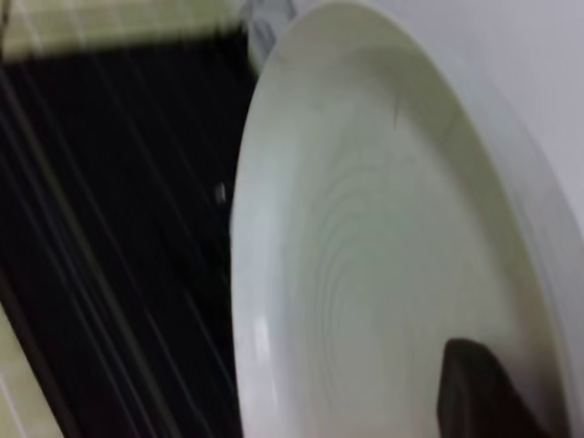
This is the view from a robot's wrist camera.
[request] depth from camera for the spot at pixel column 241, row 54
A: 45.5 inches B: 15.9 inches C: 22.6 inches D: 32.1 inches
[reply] C
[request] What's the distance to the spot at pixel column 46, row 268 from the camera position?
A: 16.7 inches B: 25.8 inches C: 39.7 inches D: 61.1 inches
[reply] A
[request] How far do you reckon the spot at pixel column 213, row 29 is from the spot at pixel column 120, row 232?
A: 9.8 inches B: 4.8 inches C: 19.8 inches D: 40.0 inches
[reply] A
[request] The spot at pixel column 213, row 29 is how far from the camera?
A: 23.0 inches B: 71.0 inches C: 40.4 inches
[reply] A
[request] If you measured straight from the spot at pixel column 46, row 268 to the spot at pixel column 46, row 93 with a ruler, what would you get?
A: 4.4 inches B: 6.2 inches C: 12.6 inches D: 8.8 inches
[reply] B
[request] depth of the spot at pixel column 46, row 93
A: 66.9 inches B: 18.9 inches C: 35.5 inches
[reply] B
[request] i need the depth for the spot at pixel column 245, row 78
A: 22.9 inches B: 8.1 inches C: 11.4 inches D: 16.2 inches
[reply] A
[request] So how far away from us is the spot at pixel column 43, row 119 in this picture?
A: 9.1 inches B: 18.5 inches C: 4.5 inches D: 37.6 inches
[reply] B
